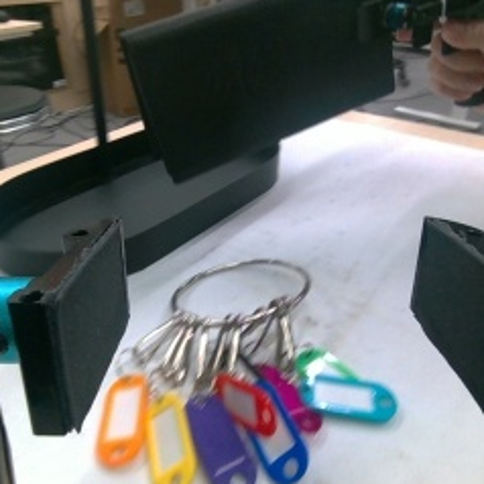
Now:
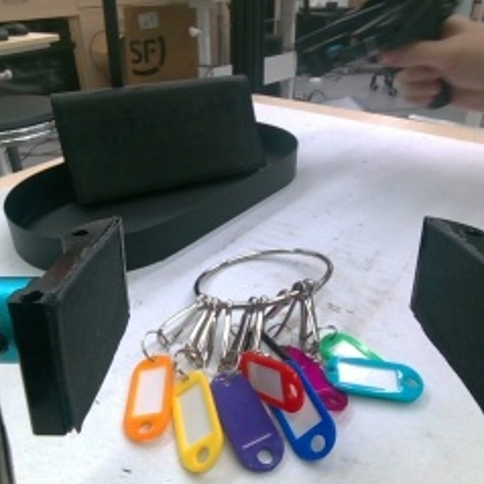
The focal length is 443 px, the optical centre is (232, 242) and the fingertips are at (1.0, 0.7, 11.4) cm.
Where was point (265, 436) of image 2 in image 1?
[238, 460]
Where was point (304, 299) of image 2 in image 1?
[280, 317]
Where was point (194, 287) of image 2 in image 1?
[171, 301]
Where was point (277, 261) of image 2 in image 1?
[256, 272]
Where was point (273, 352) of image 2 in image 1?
[249, 371]
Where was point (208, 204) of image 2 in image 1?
[190, 210]
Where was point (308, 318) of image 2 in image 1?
[284, 336]
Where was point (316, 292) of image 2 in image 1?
[293, 309]
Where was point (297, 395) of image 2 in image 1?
[271, 419]
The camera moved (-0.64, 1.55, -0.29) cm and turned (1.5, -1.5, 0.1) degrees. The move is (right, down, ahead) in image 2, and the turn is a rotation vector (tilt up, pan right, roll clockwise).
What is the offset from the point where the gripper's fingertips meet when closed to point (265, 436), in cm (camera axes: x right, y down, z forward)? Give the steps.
In image 1: (238, 460)
Lens distortion: small
Without the rotation = (238, 460) rotated by (-1.5, 1.5, -0.1) degrees = (250, 475)
Parallax in y = 475 - 436 = 39 px
Pixels from centre = 475 - 242 = 233 px
Depth = (focal length × move down - pixels from centre × move ahead) / parallax = (443 × 1.55 - 233 × (-0.29)) / 39 = (686.65 - (-67.57)) / 39 = 754.22 / 39 = 19.3 cm
Right of the camera = (x - centre x) × depth / focal length = (265 - 232) × 19.3 / 443 = 1.4 cm
Down from the camera = (y - centre y) × depth / focal length = (436 - 242) × 19.3 / 443 = 8.5 cm
From the fingertips = (right, down, depth) - fingertips = (1.4, 8.5, 19.3) - (1.0, 0.7, 11.4) = (0.4, 7.8, 7.9) cm
If I closed now, would that point be between the fingertips? no
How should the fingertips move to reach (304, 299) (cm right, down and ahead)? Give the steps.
In image 1: (280, 317)
Lens distortion: small
Without the rotation = (280, 317) rotated by (-1.5, 1.5, -0.1) degrees = (292, 329)
Parallax in y = 329 - 299 = 30 px
Pixels from centre = 329 - 242 = 87 px
Depth = (focal length × move down - pixels from centre × move ahead) / parallax = (443 × 1.55 - 87 × (-0.29)) / 30 = (686.65 - (-25.23)) / 30 = 711.88 / 30 = 23.7 cm
Right of the camera = (x - centre x) × depth / focal length = (304 - 232) × 23.7 / 443 = 3.9 cm
Down from the camera = (y - centre y) × depth / focal length = (299 - 242) × 23.7 / 443 = 3.0 cm
From the fingertips = (right, down, depth) - fingertips = (3.9, 3.0, 23.7) - (1.0, 0.7, 11.4) = (2.9, 2.3, 12.3) cm
If I closed now, would that point be between the fingertips? no
